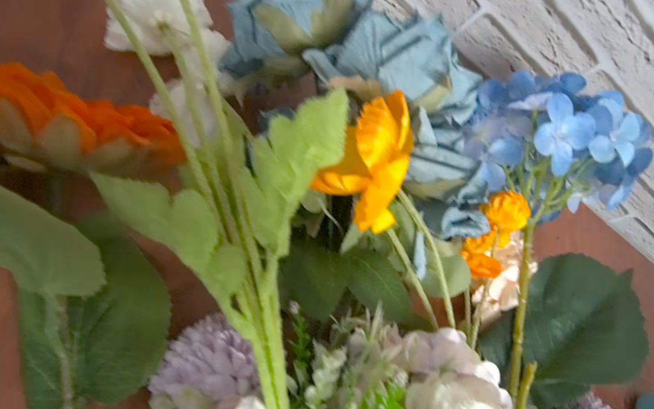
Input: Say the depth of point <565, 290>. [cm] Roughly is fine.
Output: 28 centimeters.
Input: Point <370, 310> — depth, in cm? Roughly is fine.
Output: 20 centimeters.
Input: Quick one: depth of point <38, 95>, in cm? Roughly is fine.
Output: 15 centimeters.
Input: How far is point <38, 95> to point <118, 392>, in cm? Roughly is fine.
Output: 12 centimeters.
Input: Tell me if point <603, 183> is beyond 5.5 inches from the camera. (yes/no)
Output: Yes.
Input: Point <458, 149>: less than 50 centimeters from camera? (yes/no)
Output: Yes.
